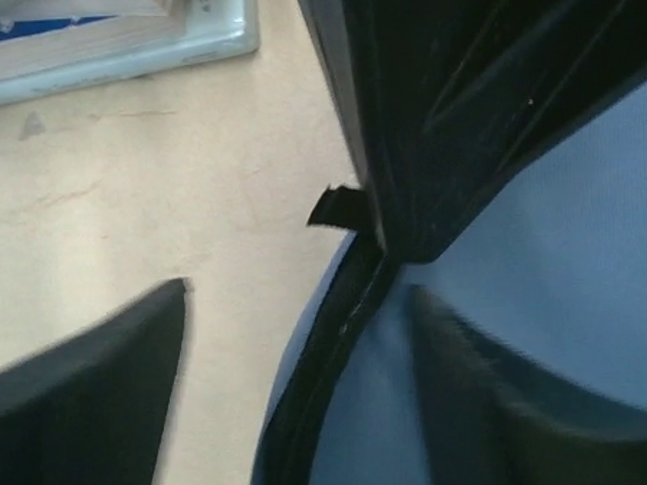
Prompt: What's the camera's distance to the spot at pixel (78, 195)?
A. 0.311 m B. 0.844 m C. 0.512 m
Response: A

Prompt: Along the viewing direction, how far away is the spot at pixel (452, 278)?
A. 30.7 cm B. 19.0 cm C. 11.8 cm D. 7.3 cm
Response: B

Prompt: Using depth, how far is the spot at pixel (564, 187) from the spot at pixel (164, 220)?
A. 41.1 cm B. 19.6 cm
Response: B

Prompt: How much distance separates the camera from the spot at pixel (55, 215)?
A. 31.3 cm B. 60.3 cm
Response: A

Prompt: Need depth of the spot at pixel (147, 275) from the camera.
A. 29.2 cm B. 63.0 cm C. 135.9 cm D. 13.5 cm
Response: A

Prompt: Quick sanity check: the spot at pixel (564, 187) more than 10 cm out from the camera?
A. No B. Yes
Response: B

